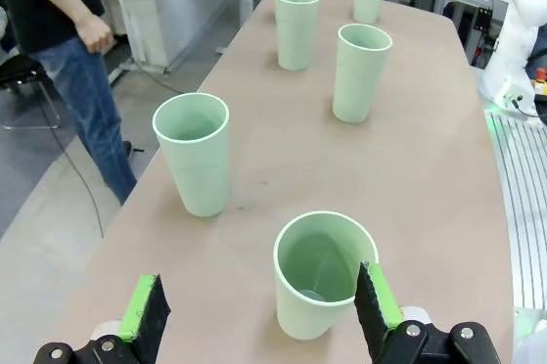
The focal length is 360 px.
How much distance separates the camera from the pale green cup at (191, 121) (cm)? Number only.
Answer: 44.5
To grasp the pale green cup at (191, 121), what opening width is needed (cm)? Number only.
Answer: 7.6
